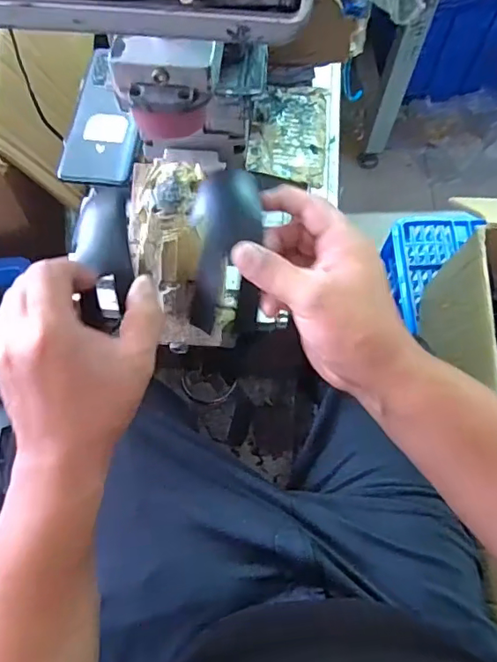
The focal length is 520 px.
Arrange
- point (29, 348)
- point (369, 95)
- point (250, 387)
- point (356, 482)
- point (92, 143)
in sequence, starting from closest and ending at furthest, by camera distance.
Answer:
1. point (29, 348)
2. point (92, 143)
3. point (356, 482)
4. point (250, 387)
5. point (369, 95)

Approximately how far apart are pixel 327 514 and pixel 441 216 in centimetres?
61.5

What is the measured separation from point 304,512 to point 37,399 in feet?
1.089

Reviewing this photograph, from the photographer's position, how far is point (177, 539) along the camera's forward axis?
20.05 inches

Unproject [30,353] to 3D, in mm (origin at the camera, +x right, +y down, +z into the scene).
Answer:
(-130, 13, 307)

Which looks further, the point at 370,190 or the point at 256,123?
the point at 370,190

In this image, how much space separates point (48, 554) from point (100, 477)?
0.056 m

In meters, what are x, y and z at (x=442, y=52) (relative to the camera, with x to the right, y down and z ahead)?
(0.515, -0.740, 1.397)

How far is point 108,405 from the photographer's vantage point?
33.1 cm

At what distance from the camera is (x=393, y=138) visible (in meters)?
1.463

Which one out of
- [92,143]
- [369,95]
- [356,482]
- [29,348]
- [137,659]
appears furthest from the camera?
[369,95]

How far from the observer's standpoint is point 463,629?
480 millimetres

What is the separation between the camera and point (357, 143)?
1440 millimetres

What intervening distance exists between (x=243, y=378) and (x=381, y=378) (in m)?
0.774

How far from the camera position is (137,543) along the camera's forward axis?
49.9 cm

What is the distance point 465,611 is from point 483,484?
0.235 metres

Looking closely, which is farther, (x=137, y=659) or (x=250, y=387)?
(x=250, y=387)

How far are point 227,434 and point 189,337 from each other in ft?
2.170

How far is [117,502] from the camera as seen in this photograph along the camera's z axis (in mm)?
505

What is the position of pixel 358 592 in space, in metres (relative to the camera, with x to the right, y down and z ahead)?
(0.104, 0.248, 0.500)

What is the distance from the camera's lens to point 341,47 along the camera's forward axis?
594mm

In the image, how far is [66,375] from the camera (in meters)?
0.310

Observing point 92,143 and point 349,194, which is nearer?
point 92,143
